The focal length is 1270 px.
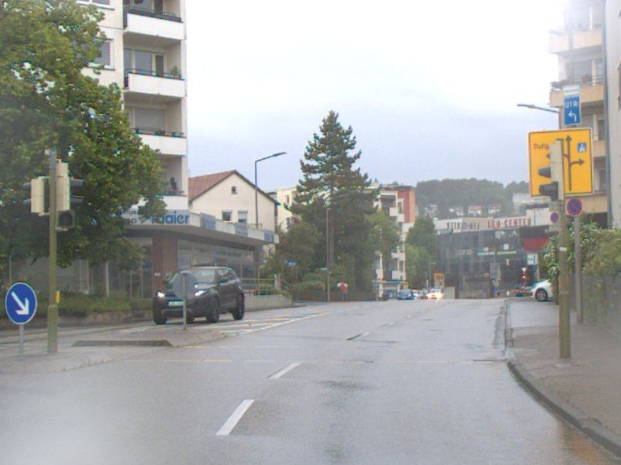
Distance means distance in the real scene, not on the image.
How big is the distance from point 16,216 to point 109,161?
4.46 meters

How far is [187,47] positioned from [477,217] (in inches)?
1441

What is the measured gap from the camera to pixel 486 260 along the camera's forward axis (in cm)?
3008

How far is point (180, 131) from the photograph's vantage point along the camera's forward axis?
211 feet

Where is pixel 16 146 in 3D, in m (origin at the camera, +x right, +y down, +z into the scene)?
(-9.89, -2.74, 43.06)

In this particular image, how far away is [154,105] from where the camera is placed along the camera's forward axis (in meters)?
64.5

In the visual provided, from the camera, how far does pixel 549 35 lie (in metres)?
68.5

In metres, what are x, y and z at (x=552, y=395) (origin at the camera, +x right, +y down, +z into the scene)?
(2.65, 1.71, 13.87)

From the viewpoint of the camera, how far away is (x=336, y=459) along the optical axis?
10097 millimetres

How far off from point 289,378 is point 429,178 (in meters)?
13.5

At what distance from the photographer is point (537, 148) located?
30027 mm

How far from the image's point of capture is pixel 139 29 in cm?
6172

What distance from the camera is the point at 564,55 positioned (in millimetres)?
68458

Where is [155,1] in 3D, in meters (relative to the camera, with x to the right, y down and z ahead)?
(-7.85, -11.20, 64.93)

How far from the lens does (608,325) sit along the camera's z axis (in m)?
26.5
